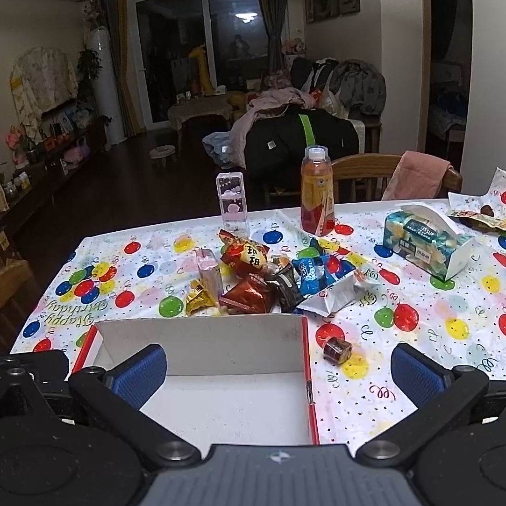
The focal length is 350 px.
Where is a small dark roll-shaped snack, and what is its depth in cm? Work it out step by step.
Location: (338, 350)
Edges: (324, 343), (349, 358)
Apparent size = sqrt((349 - 324)^2 + (358 - 343)^2) = 29 px
Physical size: about 4.1 cm
Distance from the camera = focal length * physical size / apparent size = 350 * 4.1 / 29 = 49.5 cm
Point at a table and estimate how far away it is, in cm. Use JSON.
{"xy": [493, 322], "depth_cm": 49.7}
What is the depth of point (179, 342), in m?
0.433
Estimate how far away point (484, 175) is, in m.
1.151
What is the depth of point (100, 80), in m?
3.830
